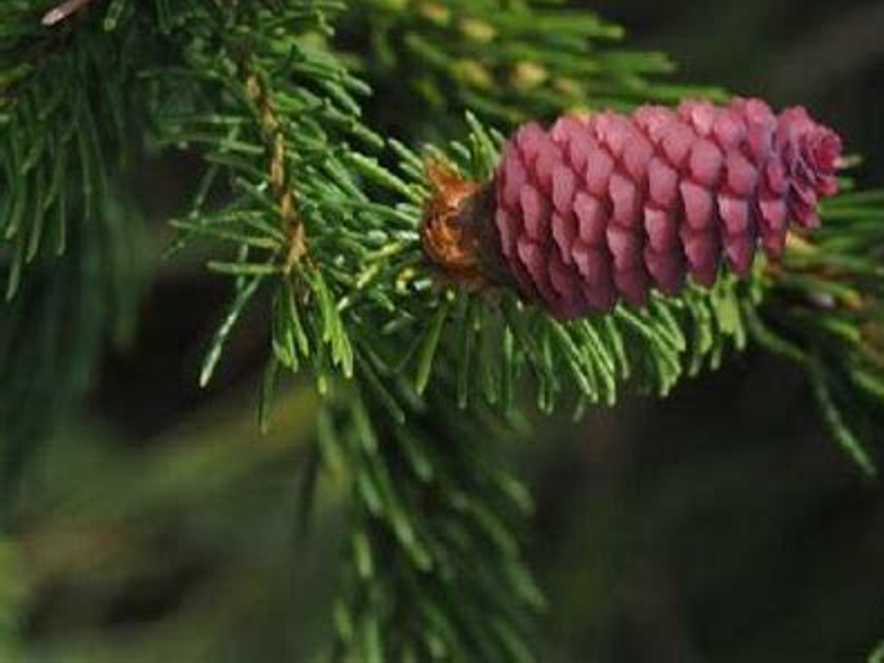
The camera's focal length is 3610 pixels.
Say the depth of the spot at <556, 83>. I need it in mm. No need to be exact. Answer: About 524 mm.
From the camera, how far is the pine cone near <639, 199>, in mm? No need to be exact. Answer: 428 mm or so.
Which one's further back, the spot at <590, 367> or the spot at <467, 34>? Answer: It's the spot at <467, 34>.
